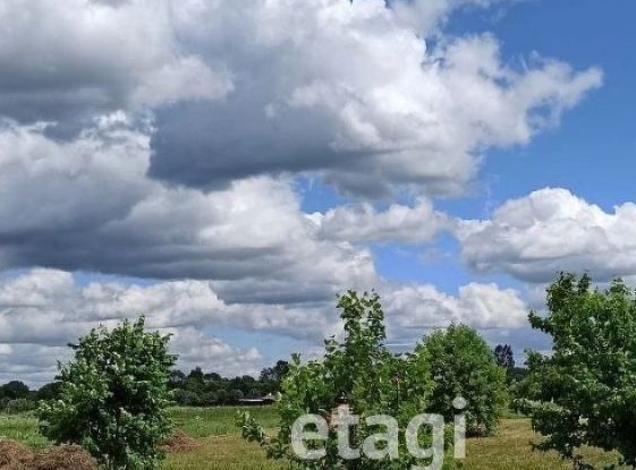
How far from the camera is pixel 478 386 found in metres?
47.3

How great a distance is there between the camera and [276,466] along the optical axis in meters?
32.0

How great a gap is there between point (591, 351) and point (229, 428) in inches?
1894

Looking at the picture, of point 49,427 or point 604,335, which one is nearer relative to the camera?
point 604,335

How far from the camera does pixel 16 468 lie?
781 inches

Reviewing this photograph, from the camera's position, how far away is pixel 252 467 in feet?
106

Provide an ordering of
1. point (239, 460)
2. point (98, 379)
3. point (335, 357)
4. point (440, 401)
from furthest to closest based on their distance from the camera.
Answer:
point (440, 401) > point (239, 460) > point (98, 379) > point (335, 357)

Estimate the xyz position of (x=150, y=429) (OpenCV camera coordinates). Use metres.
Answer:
(-4.53, 5.29, 23.55)

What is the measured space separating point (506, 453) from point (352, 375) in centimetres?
2554

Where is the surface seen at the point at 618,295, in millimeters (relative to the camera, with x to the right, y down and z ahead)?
(6209, 1242, 17496)

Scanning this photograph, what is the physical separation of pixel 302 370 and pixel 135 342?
13408 mm

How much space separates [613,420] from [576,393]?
35.8 inches

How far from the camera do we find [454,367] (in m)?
47.0

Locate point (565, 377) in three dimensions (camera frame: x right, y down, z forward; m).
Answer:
(4.67, 2.71, 16.00)

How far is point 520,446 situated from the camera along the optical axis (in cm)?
3853

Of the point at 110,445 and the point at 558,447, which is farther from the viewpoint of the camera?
the point at 110,445

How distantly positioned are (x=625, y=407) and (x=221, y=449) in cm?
3064

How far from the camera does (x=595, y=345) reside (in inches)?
657

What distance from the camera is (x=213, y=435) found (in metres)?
56.8

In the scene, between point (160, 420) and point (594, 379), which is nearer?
point (594, 379)

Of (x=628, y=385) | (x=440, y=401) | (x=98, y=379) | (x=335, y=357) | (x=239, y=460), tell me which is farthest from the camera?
(x=440, y=401)

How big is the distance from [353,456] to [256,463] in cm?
2373

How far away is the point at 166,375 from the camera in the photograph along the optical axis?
80.3ft
